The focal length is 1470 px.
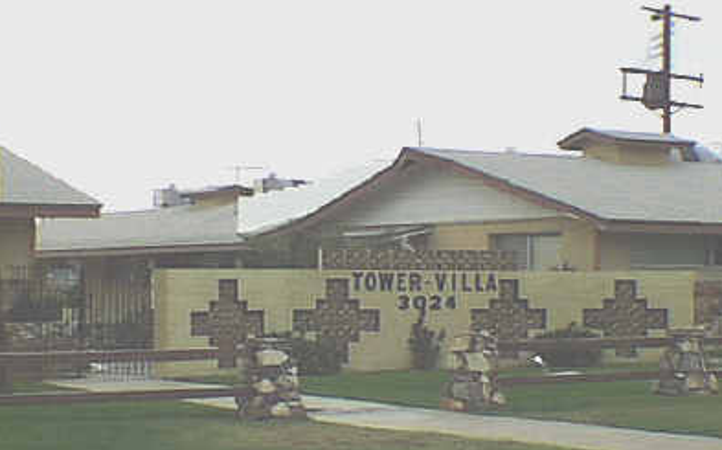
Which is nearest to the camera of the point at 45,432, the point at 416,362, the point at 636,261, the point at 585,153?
the point at 45,432

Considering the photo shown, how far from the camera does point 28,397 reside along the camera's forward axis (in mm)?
15345

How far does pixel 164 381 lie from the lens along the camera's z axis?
22.5 meters

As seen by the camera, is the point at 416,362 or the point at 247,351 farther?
the point at 416,362

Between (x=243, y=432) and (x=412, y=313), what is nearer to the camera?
(x=243, y=432)

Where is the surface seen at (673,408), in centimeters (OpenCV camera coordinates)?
(381, 224, 1788)

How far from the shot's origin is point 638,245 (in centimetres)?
3030

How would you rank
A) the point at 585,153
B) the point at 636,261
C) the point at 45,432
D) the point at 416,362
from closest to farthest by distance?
1. the point at 45,432
2. the point at 416,362
3. the point at 636,261
4. the point at 585,153

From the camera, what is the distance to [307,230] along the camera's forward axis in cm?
3332

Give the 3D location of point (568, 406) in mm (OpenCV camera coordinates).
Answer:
(2559, 2242, 18096)

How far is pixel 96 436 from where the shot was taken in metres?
14.4

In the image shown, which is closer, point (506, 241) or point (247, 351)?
point (247, 351)

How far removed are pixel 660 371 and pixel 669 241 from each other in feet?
37.0

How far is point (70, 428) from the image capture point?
1498cm

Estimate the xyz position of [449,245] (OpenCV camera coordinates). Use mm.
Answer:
(1944, 446, 32420)

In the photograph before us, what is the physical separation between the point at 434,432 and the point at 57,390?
7.16 m

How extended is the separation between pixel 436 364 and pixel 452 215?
706 cm

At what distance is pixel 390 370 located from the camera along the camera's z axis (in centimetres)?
2508

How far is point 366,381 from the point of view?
22537mm

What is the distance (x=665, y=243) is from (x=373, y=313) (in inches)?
334

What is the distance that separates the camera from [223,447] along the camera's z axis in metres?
13.7

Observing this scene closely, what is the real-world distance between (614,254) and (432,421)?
13930 mm

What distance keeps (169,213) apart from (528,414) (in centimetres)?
2919
